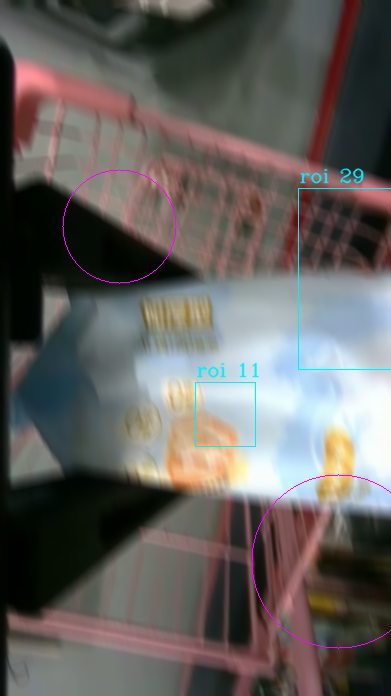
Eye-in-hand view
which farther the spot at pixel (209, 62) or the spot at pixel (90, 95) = spot at pixel (209, 62)
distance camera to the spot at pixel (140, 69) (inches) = 31.8
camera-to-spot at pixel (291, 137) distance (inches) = 32.5
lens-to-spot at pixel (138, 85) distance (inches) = 32.3
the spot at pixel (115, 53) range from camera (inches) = 31.5
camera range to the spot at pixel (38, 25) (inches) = 31.1
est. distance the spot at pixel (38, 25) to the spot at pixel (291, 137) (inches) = 24.0
